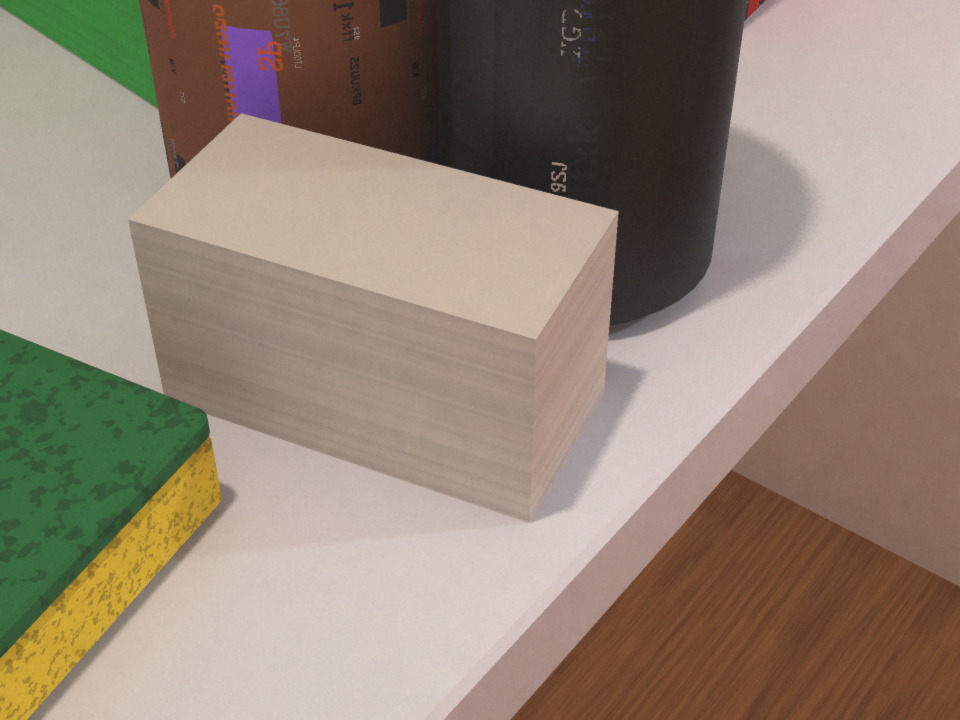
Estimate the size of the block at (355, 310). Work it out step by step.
Real span ≈ 10.5 cm
Opposite edges: (135, 253), (604, 375)
Apparent span = sqrt((604 - 135)^2 + (375 - 253)^2) = 485 px
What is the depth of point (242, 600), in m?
0.28
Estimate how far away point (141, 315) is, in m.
0.35
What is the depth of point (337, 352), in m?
0.29
